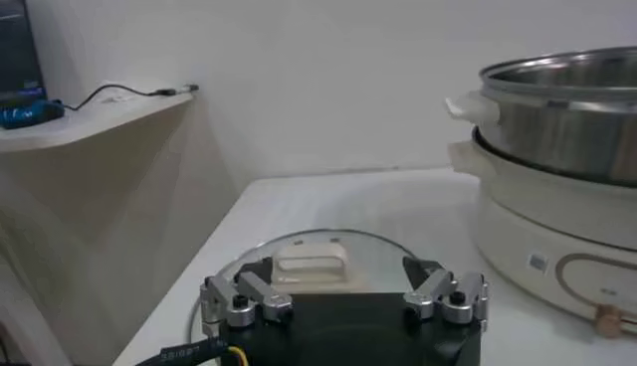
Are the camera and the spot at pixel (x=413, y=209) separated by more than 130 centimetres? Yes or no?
no

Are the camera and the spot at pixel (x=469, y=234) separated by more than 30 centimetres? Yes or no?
yes

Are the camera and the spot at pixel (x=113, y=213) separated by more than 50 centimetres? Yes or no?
yes

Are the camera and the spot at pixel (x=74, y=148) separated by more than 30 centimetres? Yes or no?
yes

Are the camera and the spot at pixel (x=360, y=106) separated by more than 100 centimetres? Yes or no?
no

